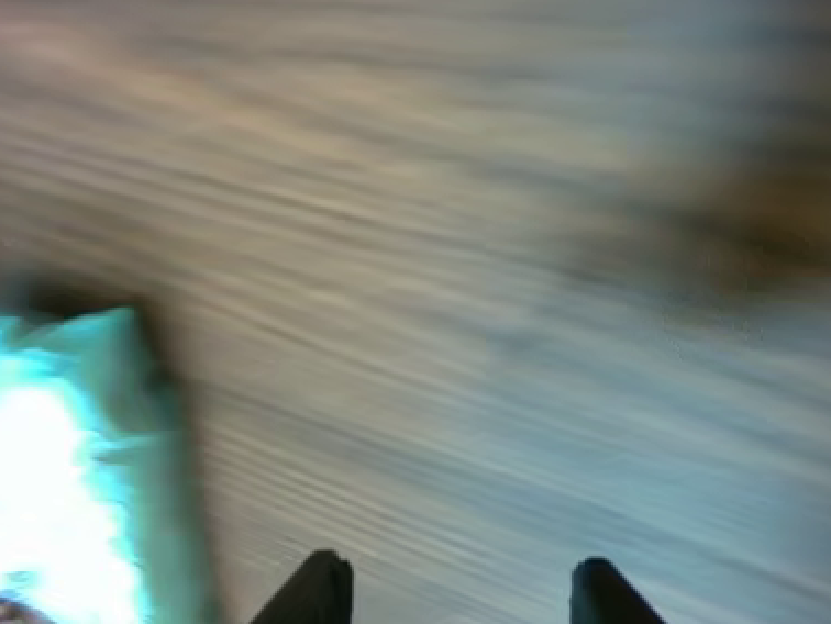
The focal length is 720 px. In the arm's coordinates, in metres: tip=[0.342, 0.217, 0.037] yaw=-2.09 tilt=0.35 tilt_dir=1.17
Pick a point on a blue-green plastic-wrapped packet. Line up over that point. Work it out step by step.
Blue-green plastic-wrapped packet: at (25, 414)
Going straight down, the gripper lands at: (562, 416)
Gap right in the picture ≈ -0.103 m
Gap up in the picture ≈ -0.006 m
Picture right, in the arm's axes = (cos(yaw), sin(yaw)) = (cos(-2.09), sin(-2.09)) = (-0.496, -0.868)
Picture up, in the arm's axes = (-sin(yaw), cos(yaw)) = (0.868, -0.496)
Move = gap right × picture right + gap up × picture up = -0.103 × (-0.496, -0.868) + (-0.006) × (0.868, -0.496) = (0.046, 0.092) m
Target = tip + move = (0.342, 0.217) + (0.046, 0.092) = (0.388, 0.309) m
Length of the move = √(0.046² + 0.092²) = 0.103 m
Already lined up (within 0.02 m)? 0.103 ≥ 0.02, so no
